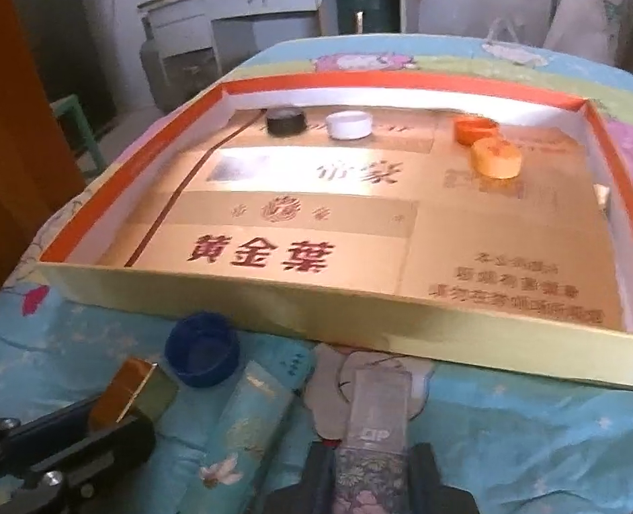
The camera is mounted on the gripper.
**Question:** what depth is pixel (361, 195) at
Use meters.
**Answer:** Looks like 0.221 m.

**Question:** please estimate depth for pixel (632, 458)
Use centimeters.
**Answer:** Looks like 10.0 cm.

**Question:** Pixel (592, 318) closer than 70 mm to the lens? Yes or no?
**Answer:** no

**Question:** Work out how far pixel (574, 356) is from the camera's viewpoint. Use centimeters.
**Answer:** About 11.9 cm.

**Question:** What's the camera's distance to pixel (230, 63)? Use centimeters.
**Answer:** Maybe 183.1 cm.

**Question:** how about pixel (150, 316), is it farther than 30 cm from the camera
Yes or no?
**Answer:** no

